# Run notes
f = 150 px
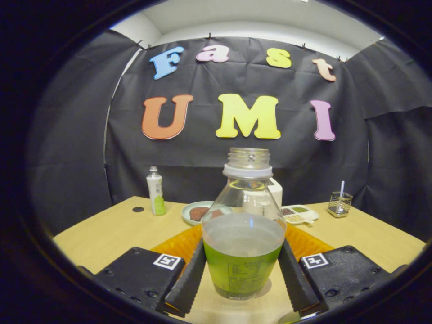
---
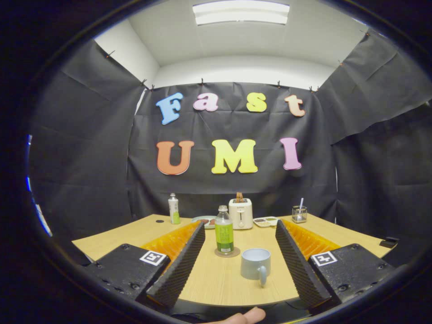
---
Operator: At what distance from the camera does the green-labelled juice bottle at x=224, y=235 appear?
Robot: About 422 millimetres
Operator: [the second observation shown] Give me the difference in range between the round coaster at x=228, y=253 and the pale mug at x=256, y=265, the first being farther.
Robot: About 164 millimetres
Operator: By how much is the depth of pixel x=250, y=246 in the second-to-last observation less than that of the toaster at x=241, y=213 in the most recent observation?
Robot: 612 millimetres
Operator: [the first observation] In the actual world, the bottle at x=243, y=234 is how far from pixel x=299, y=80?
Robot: About 1034 millimetres
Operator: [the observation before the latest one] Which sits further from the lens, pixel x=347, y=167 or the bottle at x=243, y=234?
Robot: Pixel x=347, y=167
